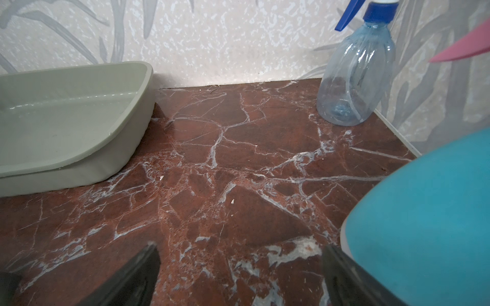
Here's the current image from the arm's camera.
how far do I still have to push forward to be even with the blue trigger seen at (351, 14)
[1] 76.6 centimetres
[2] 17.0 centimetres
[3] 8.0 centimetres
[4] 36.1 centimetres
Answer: [2]
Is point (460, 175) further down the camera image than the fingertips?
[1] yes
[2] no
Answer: [2]
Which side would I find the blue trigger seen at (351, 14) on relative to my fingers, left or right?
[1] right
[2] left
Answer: [1]
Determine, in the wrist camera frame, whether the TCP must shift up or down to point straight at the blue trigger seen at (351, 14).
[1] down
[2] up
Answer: [2]
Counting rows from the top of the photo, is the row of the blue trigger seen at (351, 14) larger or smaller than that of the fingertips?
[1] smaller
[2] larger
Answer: [1]
